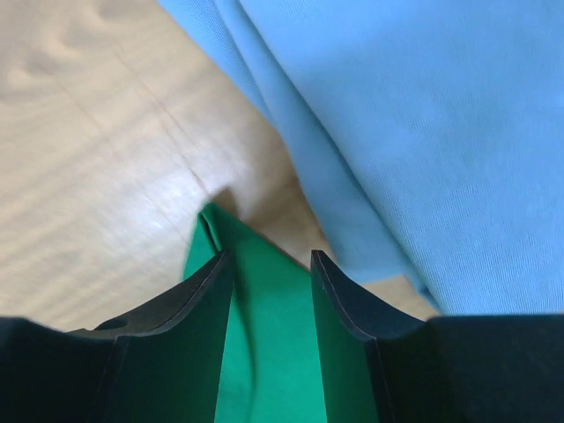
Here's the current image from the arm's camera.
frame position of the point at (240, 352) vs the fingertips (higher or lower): lower
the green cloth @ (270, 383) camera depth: 188mm
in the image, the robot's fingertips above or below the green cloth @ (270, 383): above
